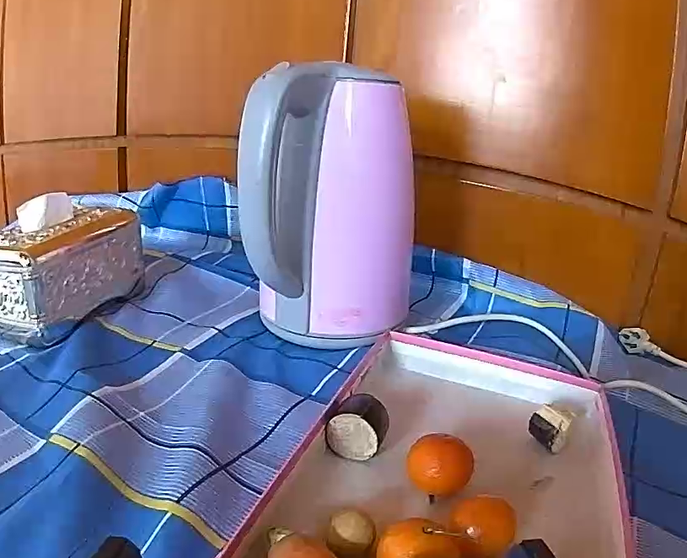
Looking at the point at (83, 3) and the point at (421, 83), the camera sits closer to the point at (421, 83).
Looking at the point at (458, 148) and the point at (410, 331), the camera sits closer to the point at (410, 331).
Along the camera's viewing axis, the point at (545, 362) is 44.5 cm out.
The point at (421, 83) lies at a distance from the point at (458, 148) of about 8.9 cm.
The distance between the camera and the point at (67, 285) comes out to 44.6 cm.
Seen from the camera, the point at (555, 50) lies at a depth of 51.1 cm.
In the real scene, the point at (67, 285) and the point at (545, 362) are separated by 45.4 cm, point to point.
